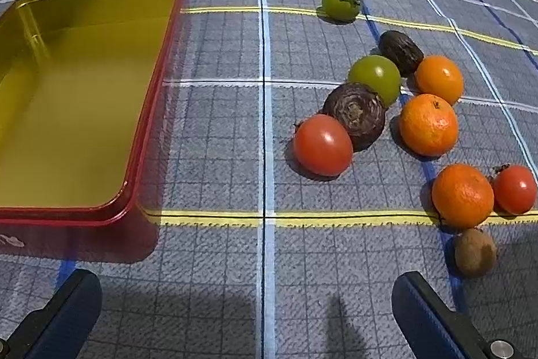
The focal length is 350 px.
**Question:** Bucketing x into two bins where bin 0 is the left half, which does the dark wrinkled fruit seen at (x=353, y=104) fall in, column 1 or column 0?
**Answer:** column 1

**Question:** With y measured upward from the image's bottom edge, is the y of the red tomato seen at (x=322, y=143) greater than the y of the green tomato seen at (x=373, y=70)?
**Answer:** no

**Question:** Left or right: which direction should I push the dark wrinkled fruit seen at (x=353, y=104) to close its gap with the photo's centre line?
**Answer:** left

